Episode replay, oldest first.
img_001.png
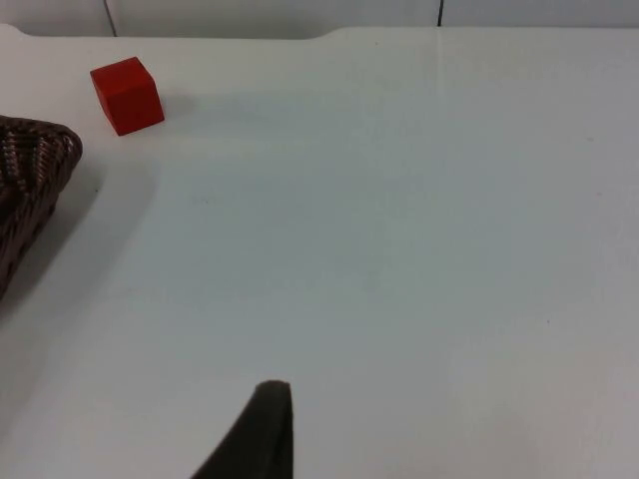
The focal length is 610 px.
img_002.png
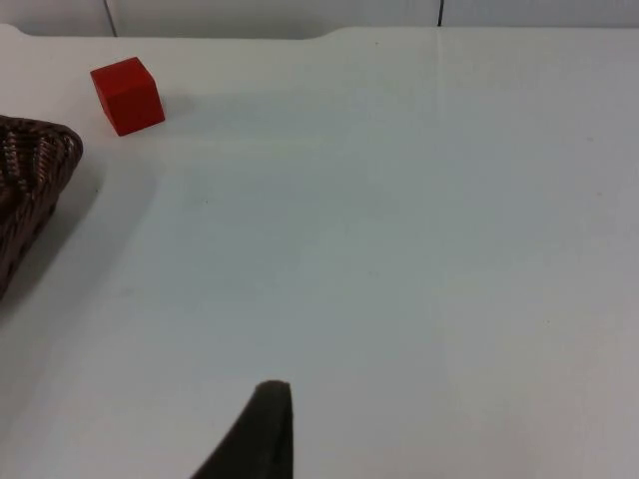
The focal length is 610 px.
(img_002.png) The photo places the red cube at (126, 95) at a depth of 0.580 m.
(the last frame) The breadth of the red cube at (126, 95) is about 0.055 m.
